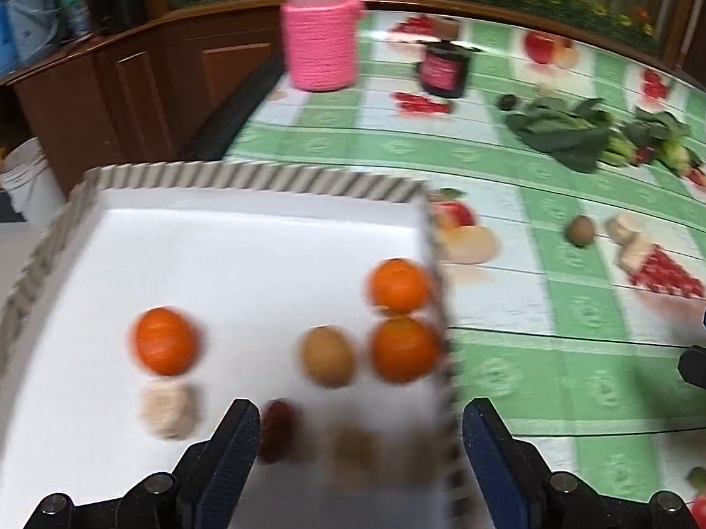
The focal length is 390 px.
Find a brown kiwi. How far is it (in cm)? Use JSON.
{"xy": [326, 356], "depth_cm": 16.3}
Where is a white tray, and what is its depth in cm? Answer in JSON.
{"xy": [228, 244], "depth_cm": 22.0}
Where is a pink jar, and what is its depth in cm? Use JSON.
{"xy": [321, 17], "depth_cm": 30.3}
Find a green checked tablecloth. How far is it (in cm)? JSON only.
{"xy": [569, 364], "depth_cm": 19.3}
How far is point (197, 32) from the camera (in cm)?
93.5
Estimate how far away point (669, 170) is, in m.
0.344
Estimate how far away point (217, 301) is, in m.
0.197
